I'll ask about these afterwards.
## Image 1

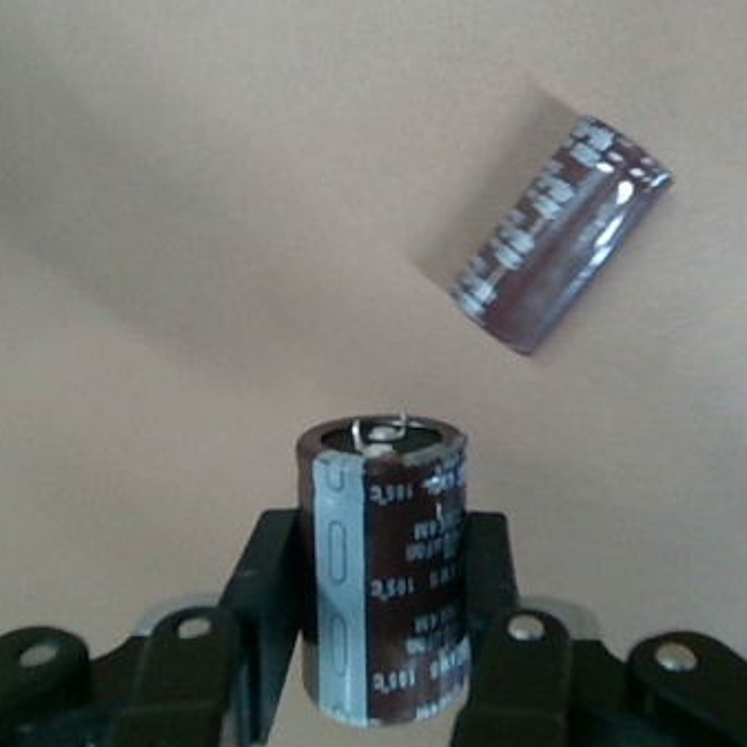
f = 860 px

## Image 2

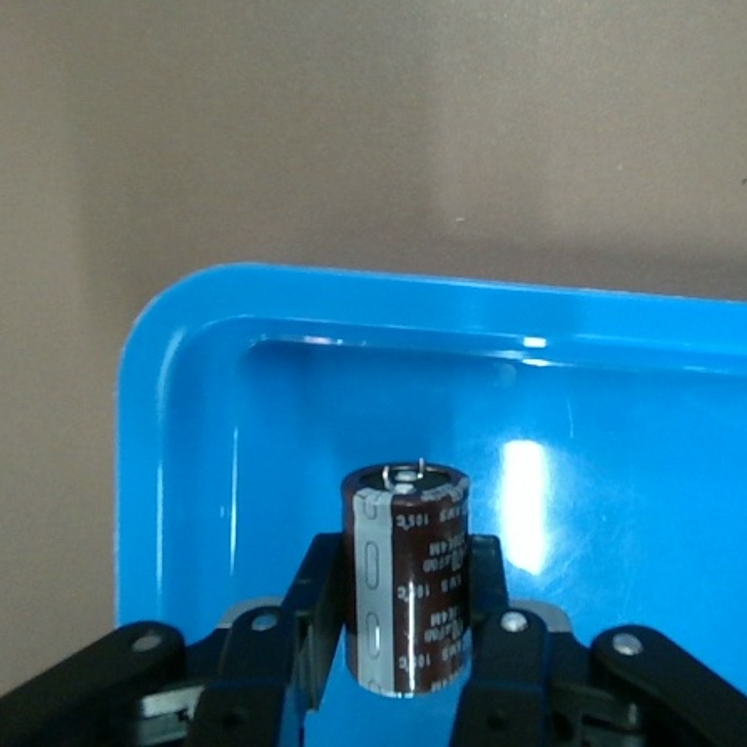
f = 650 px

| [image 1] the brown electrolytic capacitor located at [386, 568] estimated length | 2.0 in |
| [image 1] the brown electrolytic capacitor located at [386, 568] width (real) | 1.0 in |
